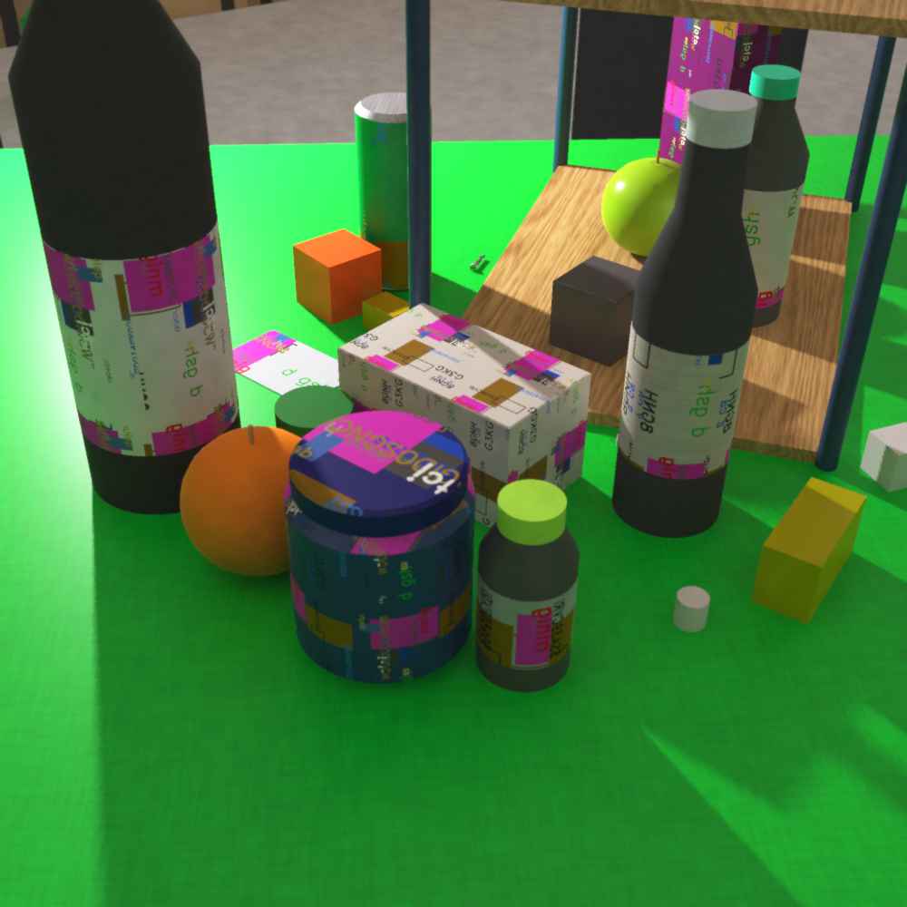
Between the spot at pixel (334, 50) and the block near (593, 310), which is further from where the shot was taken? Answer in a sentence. When the block near (593, 310) and the spot at pixel (334, 50) are compared by camera distance, the farther is the spot at pixel (334, 50).
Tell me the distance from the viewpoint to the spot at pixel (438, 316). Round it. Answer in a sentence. In camera coordinates, the spot at pixel (438, 316) has a depth of 27 in.
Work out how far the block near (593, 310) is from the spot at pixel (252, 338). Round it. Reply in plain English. Straight-line distance, the block near (593, 310) to the spot at pixel (252, 338): 9 in.
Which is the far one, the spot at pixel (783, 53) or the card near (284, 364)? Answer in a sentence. Out of the spot at pixel (783, 53) and the card near (284, 364), the one further from the camera is the spot at pixel (783, 53).
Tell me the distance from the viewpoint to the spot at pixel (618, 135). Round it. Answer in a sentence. The spot at pixel (618, 135) appears at a camera distance of 102 in.
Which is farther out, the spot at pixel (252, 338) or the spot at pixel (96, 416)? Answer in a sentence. Seen from the camera, of the spot at pixel (252, 338) and the spot at pixel (96, 416) the further one is the spot at pixel (252, 338).
